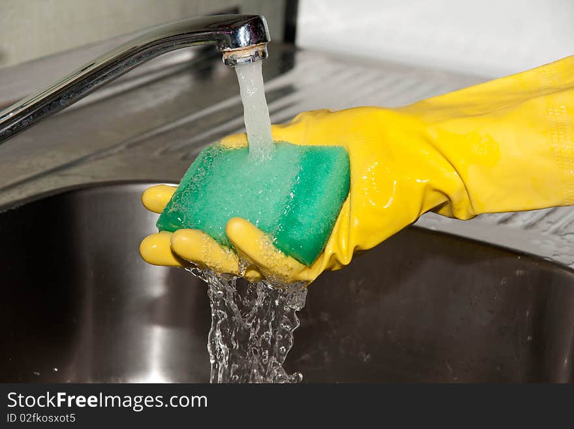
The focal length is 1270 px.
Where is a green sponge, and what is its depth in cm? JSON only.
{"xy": [264, 195], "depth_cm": 82.4}
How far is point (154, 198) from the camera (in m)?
0.887
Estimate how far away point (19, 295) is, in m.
1.009
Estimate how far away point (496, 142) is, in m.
0.847
